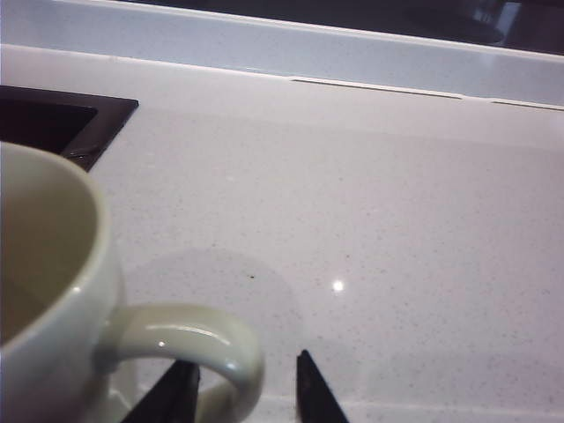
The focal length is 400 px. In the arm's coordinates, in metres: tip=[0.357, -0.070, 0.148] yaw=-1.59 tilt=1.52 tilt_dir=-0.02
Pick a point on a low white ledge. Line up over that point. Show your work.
Low white ledge: pixel (291, 55)
Spot straight below the gripper: (249, 366)
Gap right in the image ~ 0.007 m
Gap up in the image ~ 0.388 m
Image right, in the arm's axes = (cos(yaw), sin(yaw)) = (cos(-1.59), sin(-1.59)) = (-0.019, -1.000)
Image up, in the arm's axes = (-sin(yaw), cos(yaw)) = (1.000, -0.019)
Move = gap right * image right + gap up * image up = 0.007 * (-0.019, -1.000) + 0.388 * (1.000, -0.019) = (0.388, -0.014) m
Goal = tip + move = (0.357, -0.070) + (0.388, -0.014) = (0.745, -0.084) m
Length of the move = sqrt(0.388**2 + (-0.014)**2) = 0.388 m
Lined up before moving (within 0.02 m)? 0.388 >= 0.02, so no
